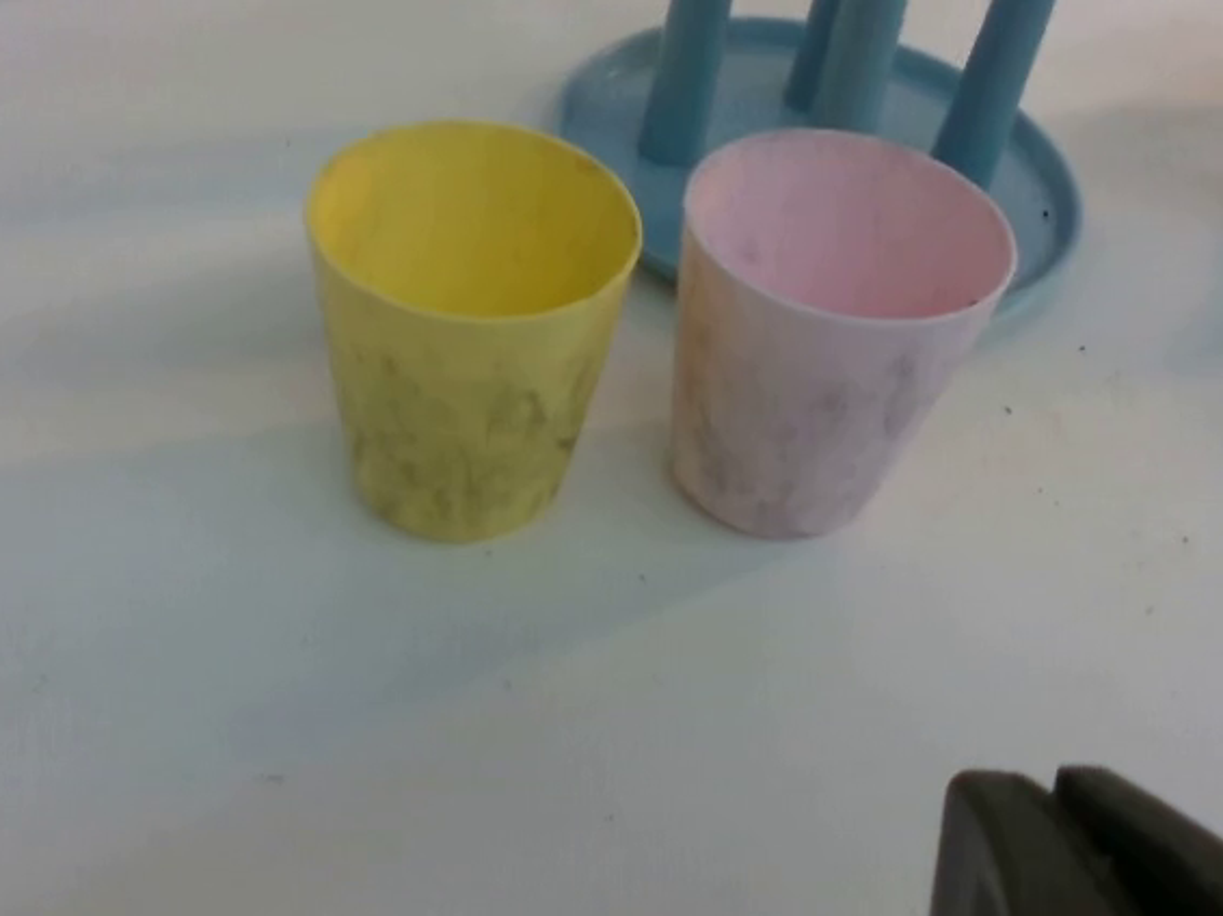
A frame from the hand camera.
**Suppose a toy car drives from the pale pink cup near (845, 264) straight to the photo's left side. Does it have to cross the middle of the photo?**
yes

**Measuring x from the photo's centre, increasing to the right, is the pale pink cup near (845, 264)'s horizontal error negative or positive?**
positive

